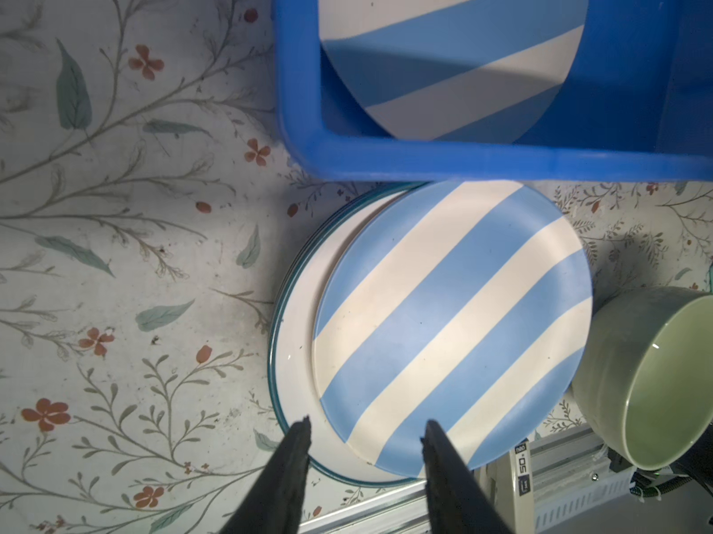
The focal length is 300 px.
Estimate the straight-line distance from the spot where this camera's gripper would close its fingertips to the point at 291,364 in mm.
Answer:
92

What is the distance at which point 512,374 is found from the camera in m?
0.225

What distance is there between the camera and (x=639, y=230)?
0.301m

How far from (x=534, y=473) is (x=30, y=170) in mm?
473

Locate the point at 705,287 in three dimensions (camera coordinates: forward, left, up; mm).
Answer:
(362, -432, -23)

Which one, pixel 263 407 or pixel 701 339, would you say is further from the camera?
pixel 701 339

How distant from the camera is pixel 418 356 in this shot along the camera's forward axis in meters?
0.199

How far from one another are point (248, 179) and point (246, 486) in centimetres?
20.2

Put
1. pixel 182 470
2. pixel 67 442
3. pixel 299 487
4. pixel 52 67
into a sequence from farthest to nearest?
pixel 182 470 → pixel 67 442 → pixel 52 67 → pixel 299 487

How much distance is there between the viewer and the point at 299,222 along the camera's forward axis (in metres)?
0.192

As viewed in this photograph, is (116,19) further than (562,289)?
No

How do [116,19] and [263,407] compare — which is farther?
[263,407]

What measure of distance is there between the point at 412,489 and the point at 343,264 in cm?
22.4

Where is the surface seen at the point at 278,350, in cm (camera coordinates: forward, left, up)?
(17.0, 4.4, -4.4)

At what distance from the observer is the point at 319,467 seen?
0.190m

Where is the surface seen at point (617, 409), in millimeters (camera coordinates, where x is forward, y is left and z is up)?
(237, -211, -108)

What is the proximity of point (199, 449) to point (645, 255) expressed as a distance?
445 millimetres

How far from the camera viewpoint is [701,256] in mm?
346

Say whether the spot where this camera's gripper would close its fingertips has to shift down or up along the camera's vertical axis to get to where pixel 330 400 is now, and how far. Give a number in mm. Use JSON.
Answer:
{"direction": "down", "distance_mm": 27}

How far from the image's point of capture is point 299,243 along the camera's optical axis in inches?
7.66

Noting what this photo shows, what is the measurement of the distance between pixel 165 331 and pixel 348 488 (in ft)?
0.612

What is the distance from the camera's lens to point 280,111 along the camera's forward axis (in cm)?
8.8

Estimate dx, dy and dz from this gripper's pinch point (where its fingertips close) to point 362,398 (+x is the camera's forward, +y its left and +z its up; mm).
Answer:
(100, -3, -28)

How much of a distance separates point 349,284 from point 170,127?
123 millimetres

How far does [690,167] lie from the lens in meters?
0.152

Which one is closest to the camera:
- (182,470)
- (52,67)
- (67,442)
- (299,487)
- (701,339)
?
(299,487)

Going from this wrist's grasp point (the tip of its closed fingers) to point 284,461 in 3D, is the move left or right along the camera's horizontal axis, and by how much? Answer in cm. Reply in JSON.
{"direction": "left", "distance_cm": 1.9}
